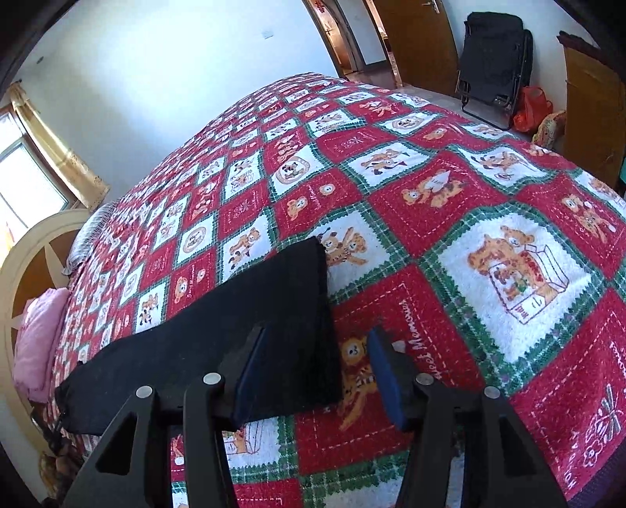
What's the distance to the spot at pixel (145,127) from the camera position? I need it in cm. ~156.2 centimeters
As seen in the photo, which lies farther from the camera: the spot at pixel (304,62) or the spot at pixel (491,259)? the spot at pixel (304,62)
I'm trying to figure out if the spot at pixel (143,208) or the spot at pixel (296,140) is closer to the camera. Which? the spot at pixel (296,140)
Given the spot at pixel (241,373) and the spot at pixel (316,151), return the one closer to the camera. the spot at pixel (241,373)
